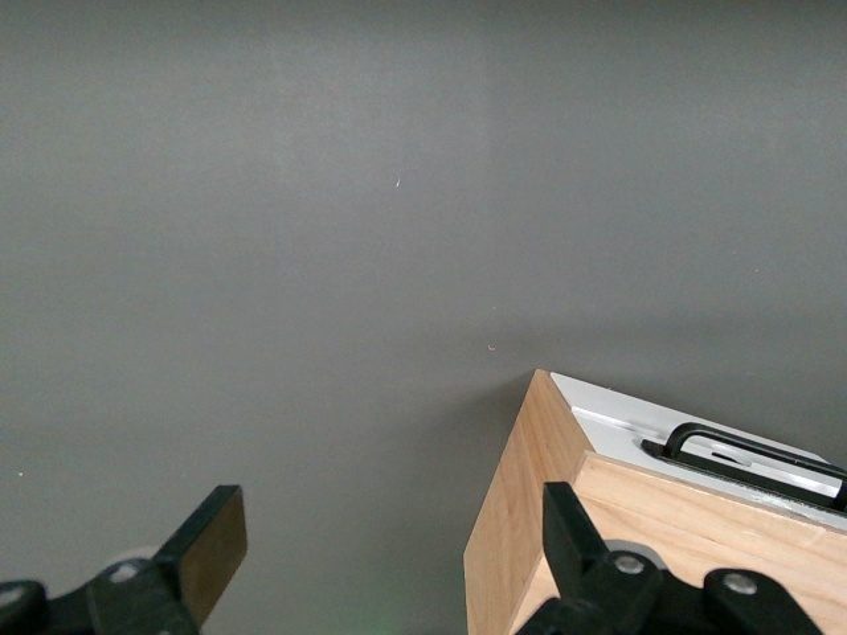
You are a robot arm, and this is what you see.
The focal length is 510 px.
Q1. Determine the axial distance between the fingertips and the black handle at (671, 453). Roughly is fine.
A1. Approximately 252 millimetres.

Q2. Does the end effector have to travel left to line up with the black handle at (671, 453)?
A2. No.

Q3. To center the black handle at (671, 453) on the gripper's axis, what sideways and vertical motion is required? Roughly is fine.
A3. Right: 211 millimetres, down: 67 millimetres.

